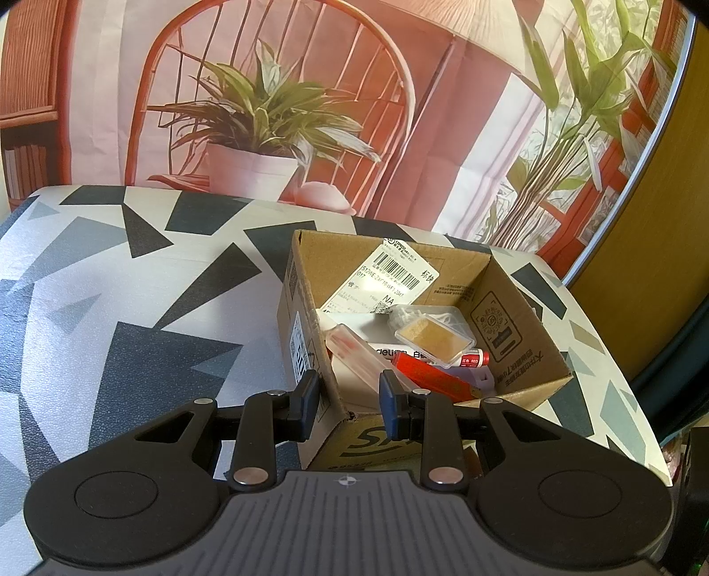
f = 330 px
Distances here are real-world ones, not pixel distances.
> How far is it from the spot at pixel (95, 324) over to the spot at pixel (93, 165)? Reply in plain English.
roughly 34.1 cm
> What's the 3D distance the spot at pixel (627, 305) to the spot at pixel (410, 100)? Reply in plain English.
63.4 cm or so.
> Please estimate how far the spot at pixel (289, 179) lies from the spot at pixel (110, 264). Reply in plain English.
The distance is about 29.2 cm.
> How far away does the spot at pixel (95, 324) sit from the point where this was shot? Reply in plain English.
Maybe 23.5 cm.
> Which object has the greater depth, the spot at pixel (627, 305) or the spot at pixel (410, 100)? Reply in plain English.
The spot at pixel (627, 305) sits farther back.
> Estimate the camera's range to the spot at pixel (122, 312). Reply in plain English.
The depth is 25.7 cm.
